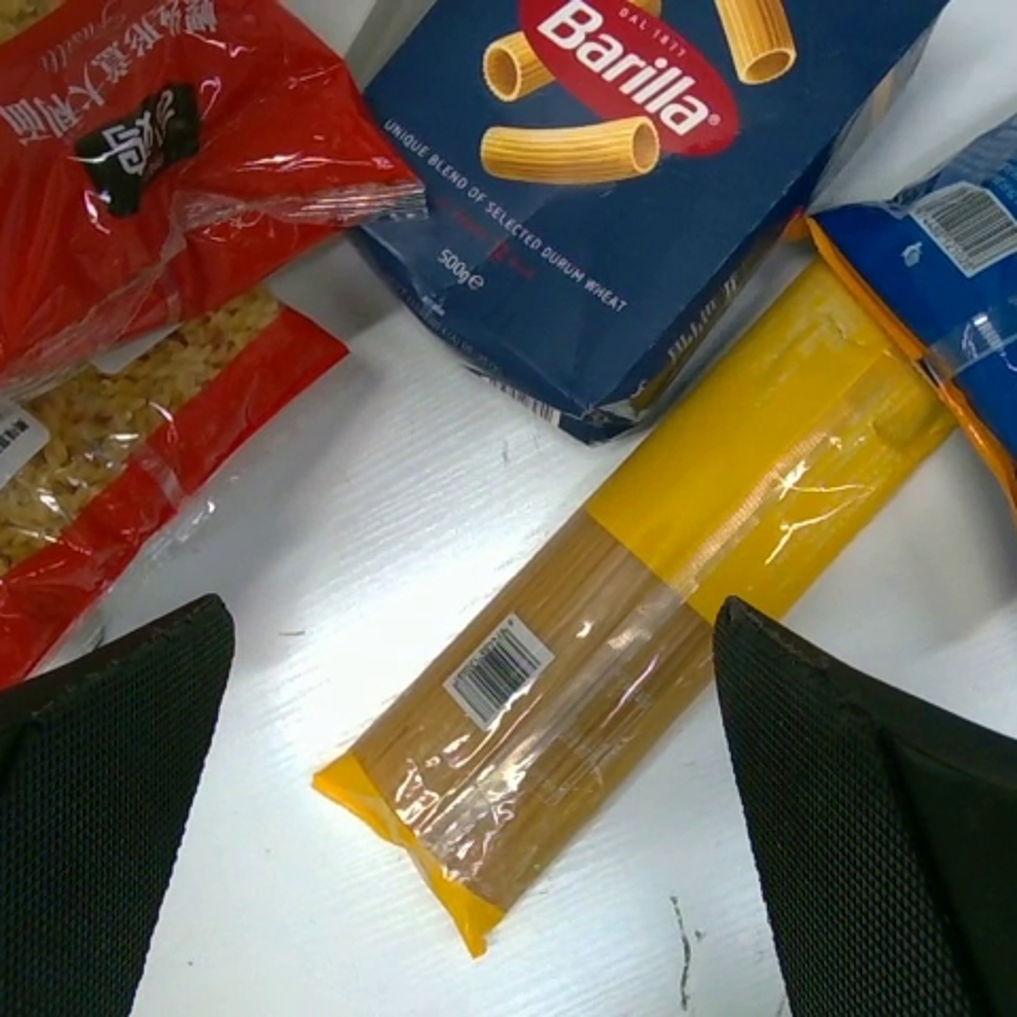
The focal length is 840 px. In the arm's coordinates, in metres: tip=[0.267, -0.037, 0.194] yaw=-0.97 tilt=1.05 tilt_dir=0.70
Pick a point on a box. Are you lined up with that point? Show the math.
Box: at (615, 153)
Where the gripper would land if lowered vertically: (557, 632)
Offset right in the picture ≈ 0.024 m
Offset up in the picture ≈ 0.157 m
Picture right, in the arm's axes = (cos(yaw), sin(yaw)) = (cos(-0.97), sin(-0.97)) = (0.565, -0.825)
Picture up, in the arm's axes = (-sin(yaw), cos(yaw)) = (0.825, 0.565)
Move = offset right × picture right + offset up × picture up = 0.024 × (0.565, -0.825) + 0.157 × (0.825, 0.565) = (0.143, 0.069) m
New position = tip + move = (0.267, -0.037) + (0.143, 0.069) = (0.410, 0.032) m
Length of the move = √(0.143² + 0.069²) = 0.159 m
Lined up (within 0.02 m)? 0.159 ≥ 0.02, so no
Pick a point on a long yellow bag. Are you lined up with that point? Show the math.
Long yellow bag: at (545, 704)
Where the gripper would land if lowered vertically: (557, 632)
Offset right in the picture ≈ -0.004 m
Offset up in the picture ≈ -0.026 m
Picture right, in the arm's axes = (cos(yaw), sin(yaw)) = (cos(-0.97), sin(-0.97)) = (0.565, -0.825)
Picture up, in the arm's axes = (-sin(yaw), cos(yaw)) = (0.825, 0.565)
Move = offset right × picture right + offset up × picture up = -0.004 × (0.565, -0.825) + (-0.026) × (0.825, 0.565) = (-0.024, -0.011) m
New position = tip + move = (0.267, -0.037) + (-0.024, -0.011) = (0.243, -0.048) m
Length of the move = √((-0.024)² + (-0.011)²) = 0.026 m
Lined up (within 0.02 m)? 0.026 ≥ 0.02, so no
